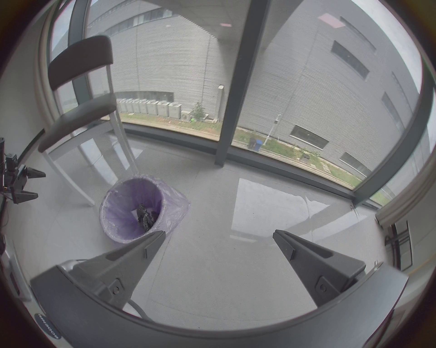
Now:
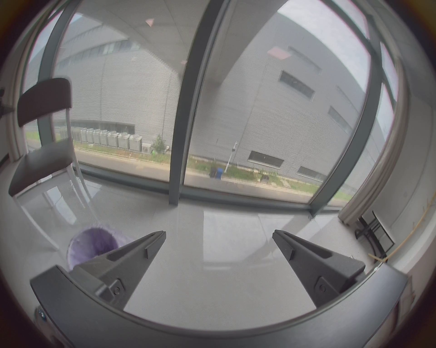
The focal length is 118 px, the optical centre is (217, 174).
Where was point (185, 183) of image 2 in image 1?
[233, 145]
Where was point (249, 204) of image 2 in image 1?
[296, 176]
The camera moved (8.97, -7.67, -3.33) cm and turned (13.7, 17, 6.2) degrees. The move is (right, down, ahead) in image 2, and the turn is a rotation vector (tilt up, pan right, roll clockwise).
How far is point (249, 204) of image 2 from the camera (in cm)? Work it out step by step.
In image 1: (296, 176)
Lens distortion: too large to triangulate
Estimated depth ≈ 93.3 cm
